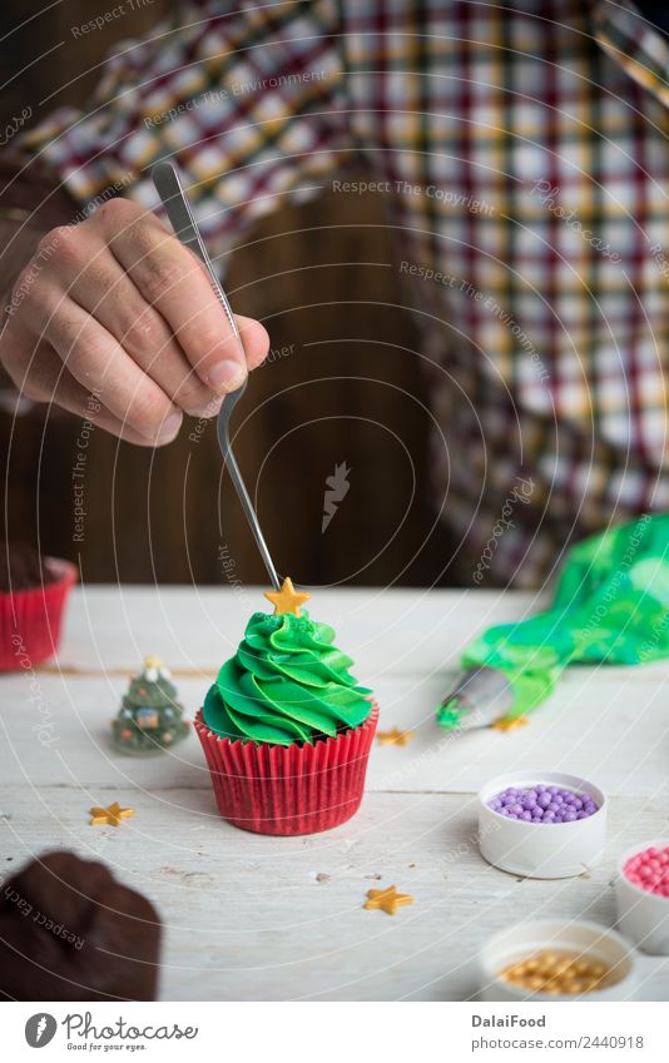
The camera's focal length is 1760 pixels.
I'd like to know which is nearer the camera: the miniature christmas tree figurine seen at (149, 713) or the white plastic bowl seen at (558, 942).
the white plastic bowl
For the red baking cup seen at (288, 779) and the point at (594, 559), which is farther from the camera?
the point at (594, 559)
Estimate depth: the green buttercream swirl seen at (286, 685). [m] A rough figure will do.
0.66 metres
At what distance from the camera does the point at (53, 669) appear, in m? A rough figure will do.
0.82 metres
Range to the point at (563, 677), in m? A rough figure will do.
0.80 metres
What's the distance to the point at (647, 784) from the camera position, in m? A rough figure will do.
0.69 metres
